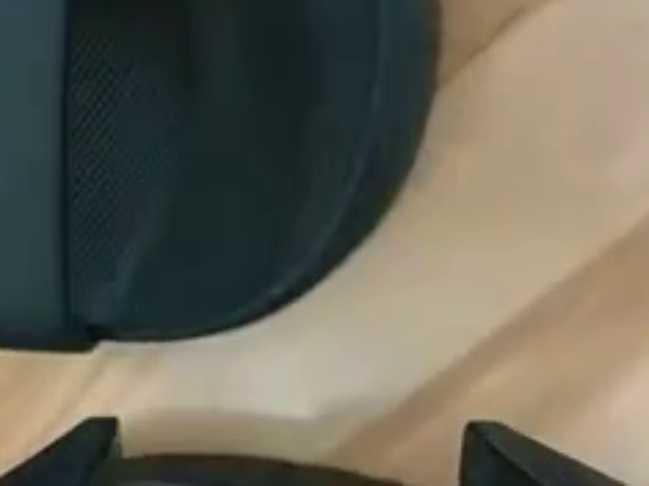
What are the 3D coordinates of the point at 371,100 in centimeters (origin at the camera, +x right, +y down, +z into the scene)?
(0.8, -2.7, 17.9)

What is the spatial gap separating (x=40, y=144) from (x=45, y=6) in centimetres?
2.5

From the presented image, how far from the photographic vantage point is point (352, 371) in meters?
0.207

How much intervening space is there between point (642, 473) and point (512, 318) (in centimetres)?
4.2

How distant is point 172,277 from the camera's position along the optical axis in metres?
0.188

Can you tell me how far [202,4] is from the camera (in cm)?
17.5

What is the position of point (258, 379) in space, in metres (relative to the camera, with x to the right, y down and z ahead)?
(-0.017, 0.033, 0.214)

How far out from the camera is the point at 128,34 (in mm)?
171

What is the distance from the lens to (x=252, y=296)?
193mm

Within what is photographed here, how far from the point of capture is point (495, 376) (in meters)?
0.198

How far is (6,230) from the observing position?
0.173 m

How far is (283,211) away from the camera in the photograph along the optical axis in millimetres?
187

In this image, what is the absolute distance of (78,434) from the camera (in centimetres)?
9.6

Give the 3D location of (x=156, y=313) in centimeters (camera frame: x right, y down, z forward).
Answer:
(-3.7, 1.5, 19.1)
